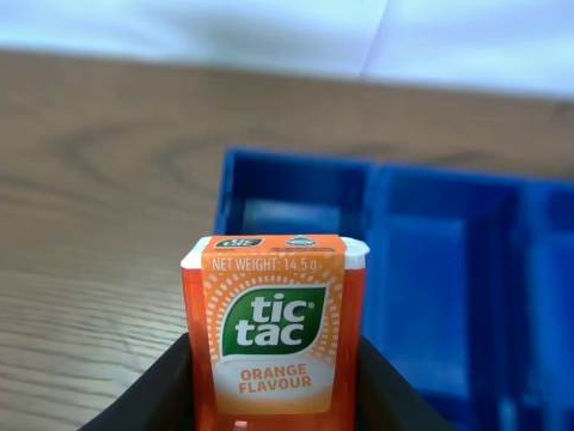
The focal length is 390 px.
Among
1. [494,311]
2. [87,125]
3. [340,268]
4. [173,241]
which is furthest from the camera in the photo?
[87,125]

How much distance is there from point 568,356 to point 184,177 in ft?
1.08

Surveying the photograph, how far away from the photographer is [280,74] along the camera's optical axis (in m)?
0.36

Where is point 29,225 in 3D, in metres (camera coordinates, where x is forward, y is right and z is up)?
(0.308, -0.214, -0.008)

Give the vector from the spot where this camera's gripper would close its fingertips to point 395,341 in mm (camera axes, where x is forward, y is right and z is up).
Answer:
(200, 86, -59)

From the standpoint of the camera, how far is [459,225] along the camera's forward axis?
0.32m

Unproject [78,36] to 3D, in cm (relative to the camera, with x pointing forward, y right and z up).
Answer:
(33.1, -18.5, 15.8)

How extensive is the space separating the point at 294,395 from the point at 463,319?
0.878ft

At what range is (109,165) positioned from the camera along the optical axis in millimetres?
328

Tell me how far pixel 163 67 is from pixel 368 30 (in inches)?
7.45

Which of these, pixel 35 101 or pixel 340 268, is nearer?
pixel 340 268

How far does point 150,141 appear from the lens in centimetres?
33.7

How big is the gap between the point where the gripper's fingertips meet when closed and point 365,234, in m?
0.16

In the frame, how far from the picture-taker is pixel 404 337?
298mm

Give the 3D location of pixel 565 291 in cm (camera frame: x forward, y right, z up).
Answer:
(31.4, 21.9, -6.0)

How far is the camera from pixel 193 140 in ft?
1.11

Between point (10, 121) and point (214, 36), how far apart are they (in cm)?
20.1

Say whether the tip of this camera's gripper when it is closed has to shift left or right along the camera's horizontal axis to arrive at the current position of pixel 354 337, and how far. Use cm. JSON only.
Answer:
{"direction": "right", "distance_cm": 1.8}

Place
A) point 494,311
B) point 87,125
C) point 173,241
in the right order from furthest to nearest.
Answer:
point 87,125 → point 173,241 → point 494,311

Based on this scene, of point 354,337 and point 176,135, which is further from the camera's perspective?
point 176,135

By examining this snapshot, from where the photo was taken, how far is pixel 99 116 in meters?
0.34

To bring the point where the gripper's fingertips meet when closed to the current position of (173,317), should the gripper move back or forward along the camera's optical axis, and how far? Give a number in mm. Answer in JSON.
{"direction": "forward", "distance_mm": 198}

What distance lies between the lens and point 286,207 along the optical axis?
0.32 m

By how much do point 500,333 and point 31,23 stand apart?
441 mm

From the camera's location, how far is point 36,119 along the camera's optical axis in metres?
0.34

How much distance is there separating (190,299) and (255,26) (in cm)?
28.3

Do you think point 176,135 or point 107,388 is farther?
point 176,135
